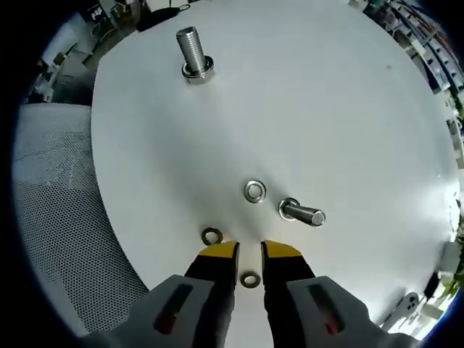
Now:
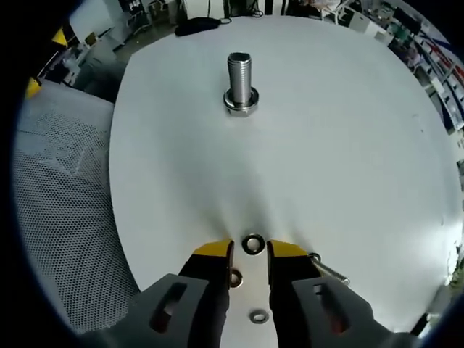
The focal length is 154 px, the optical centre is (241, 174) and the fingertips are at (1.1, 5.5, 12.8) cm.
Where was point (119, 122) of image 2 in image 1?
[98, 121]
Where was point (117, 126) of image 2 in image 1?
[96, 126]
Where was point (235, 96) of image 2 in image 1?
[191, 66]
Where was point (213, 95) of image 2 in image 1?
[174, 72]
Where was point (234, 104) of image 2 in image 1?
[191, 73]
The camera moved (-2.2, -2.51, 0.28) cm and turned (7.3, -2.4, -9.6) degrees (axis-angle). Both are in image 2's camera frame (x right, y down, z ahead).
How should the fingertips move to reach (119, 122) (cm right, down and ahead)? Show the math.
Match in image 1: (98, 121)
Lens distortion: too large to triangulate
Depth ≈ 16.4 cm
Right of the camera ≈ -18.0 cm
Down from the camera ≈ -7.8 cm
From the fingertips = (right, down, depth) − fingertips = (-18.0, -7.8, 16.4) − (1.1, 5.5, 12.8) = (-19.1, -13.3, 3.6) cm
Would the fingertips close on that exact spot? no
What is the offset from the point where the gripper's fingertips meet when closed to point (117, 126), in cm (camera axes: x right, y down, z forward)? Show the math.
Match in image 1: (96, 126)
Lens distortion: too large to triangulate
Depth ≈ 16.3 cm
Right of the camera ≈ -18.4 cm
Down from the camera ≈ -7.1 cm
From the fingertips = (right, down, depth) − fingertips = (-18.4, -7.1, 16.3) − (1.1, 5.5, 12.8) = (-19.5, -12.6, 3.5) cm
Would the fingertips close on that exact spot? no
